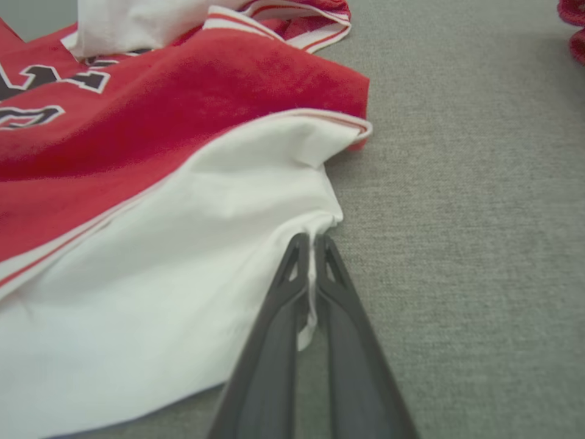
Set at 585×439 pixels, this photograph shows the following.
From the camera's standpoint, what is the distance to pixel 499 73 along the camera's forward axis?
0.536 feet

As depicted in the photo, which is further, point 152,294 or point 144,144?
point 144,144

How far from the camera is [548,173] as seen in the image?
0.398 feet

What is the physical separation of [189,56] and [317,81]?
0.171ft

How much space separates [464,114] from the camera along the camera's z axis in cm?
14.5

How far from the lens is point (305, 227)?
0.356ft

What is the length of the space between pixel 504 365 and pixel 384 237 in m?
0.053

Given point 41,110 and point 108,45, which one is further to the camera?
point 108,45

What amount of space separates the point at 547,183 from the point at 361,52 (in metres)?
0.131

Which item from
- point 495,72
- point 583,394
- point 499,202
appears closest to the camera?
point 583,394

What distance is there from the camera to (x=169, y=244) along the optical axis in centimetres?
10.8

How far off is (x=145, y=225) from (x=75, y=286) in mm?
34

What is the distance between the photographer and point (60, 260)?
107mm

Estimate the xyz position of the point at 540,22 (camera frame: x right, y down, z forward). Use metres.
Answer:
(0.175, -0.139, 0.199)

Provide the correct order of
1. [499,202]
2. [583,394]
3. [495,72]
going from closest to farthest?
1. [583,394]
2. [499,202]
3. [495,72]

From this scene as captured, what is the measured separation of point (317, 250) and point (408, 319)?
0.037m

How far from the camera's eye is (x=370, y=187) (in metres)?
0.125

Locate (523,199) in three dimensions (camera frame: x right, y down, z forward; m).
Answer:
(0.092, -0.008, 0.116)

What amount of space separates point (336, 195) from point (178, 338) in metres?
0.079

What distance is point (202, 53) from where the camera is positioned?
11.8cm

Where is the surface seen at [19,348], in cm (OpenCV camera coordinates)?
(-9.2, 4.4, 10.0)

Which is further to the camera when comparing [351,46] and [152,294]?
[351,46]

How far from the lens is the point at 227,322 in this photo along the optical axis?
97 millimetres
